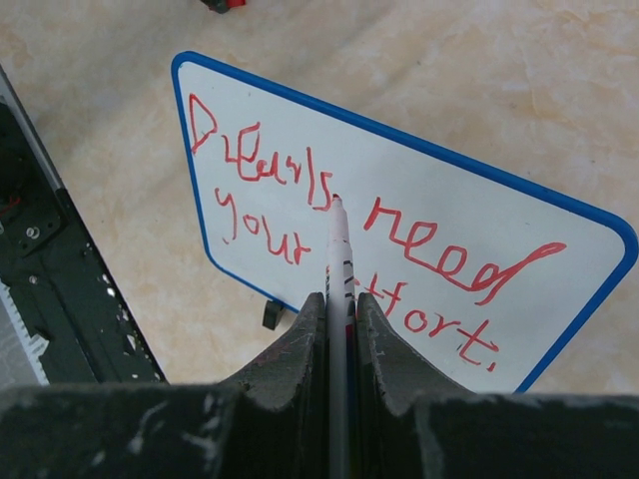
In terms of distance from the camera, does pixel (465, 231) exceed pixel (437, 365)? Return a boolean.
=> False
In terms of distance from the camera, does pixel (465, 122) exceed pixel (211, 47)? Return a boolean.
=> False
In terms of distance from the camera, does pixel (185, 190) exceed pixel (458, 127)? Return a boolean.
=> True
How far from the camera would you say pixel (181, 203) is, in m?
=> The distance from the camera to pixel (181, 203) is 0.481 meters.
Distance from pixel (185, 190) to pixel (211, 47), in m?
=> In the real scene, pixel (211, 47) and pixel (185, 190) are separated by 0.165 meters, point to point.
